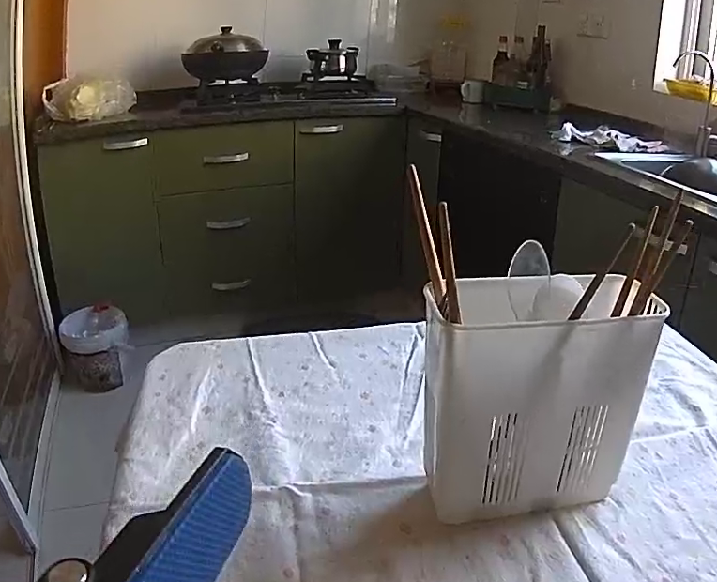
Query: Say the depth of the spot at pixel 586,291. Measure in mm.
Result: 353 millimeters
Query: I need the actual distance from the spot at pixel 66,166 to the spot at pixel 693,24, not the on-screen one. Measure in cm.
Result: 204.3 centimeters
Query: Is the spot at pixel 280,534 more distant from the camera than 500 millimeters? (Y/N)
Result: N
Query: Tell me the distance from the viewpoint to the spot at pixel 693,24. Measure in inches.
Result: 57.4 inches
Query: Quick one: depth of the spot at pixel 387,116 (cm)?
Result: 195.0 centimeters
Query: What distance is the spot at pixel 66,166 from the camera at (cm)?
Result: 167.6 centimeters
